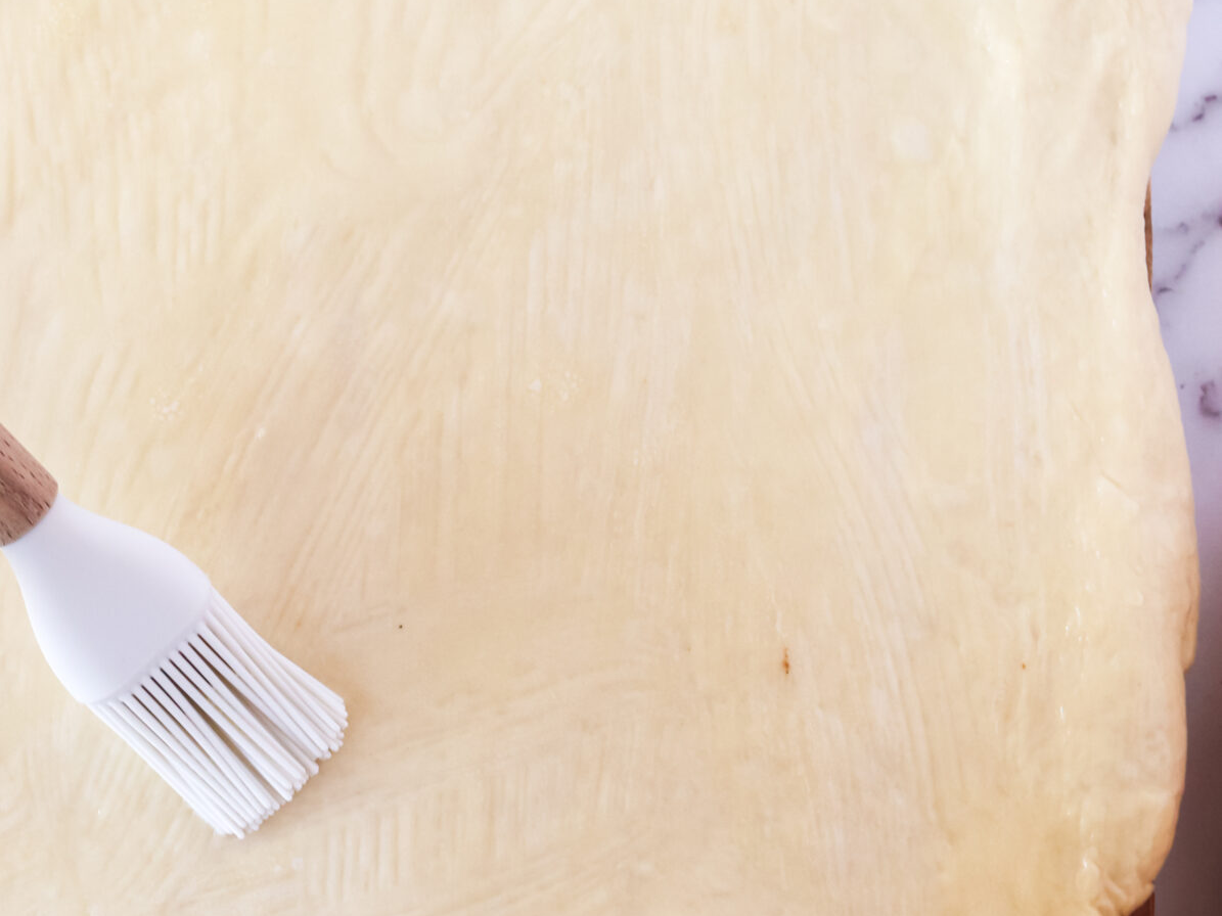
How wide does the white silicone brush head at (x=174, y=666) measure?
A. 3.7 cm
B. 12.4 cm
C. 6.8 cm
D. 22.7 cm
A.

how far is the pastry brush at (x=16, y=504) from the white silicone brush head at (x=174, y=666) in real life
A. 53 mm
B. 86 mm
A.

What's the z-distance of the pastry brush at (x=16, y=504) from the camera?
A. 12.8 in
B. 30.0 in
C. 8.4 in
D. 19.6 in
D.

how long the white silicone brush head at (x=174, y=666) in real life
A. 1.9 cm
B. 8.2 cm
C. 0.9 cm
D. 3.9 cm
B.

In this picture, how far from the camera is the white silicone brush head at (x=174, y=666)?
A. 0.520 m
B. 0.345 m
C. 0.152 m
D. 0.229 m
A.

